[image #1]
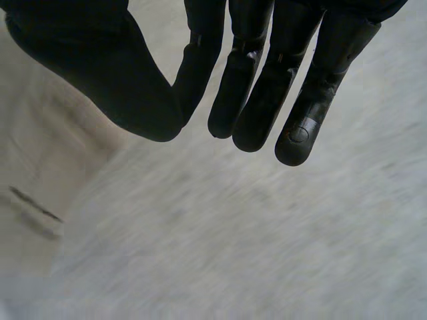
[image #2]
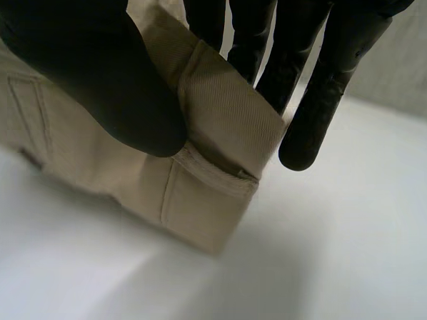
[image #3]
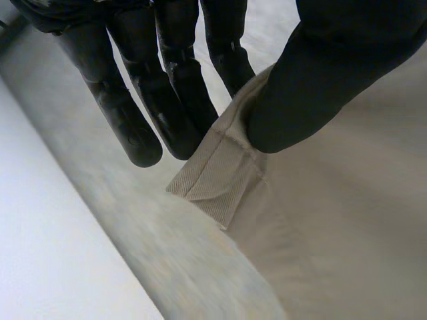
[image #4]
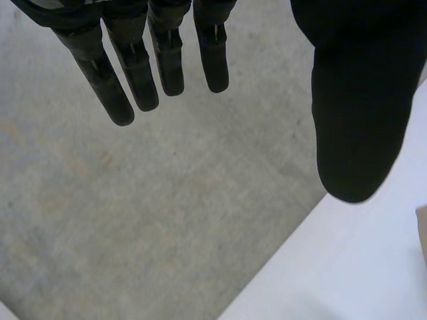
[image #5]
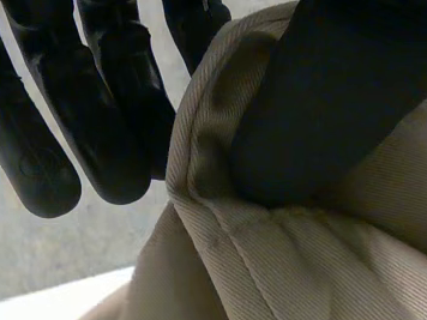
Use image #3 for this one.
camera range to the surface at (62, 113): 966 millimetres.
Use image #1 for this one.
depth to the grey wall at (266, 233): 587 millimetres.
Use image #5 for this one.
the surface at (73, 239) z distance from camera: 685 millimetres.
